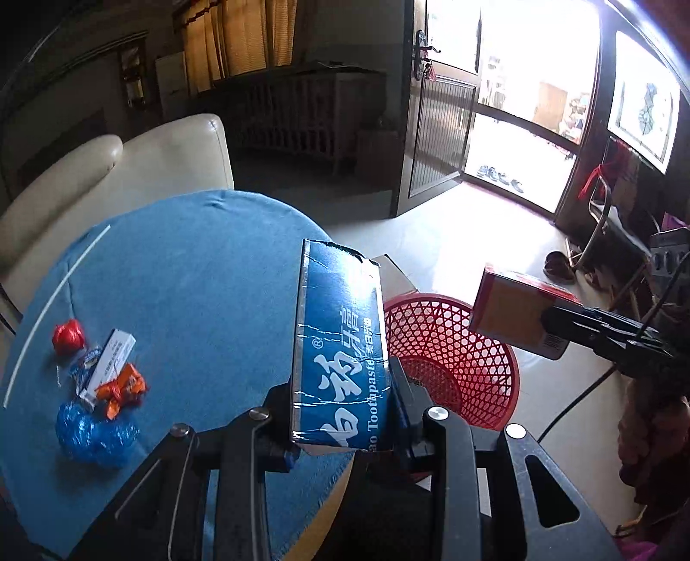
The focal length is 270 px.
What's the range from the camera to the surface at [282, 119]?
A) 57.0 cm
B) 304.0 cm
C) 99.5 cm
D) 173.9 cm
D
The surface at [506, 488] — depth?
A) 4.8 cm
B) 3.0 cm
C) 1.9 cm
A
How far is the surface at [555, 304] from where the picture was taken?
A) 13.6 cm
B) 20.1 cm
A
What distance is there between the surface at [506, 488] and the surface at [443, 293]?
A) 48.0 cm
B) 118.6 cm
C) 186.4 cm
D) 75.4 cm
B
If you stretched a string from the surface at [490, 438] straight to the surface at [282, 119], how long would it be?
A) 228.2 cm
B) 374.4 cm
A
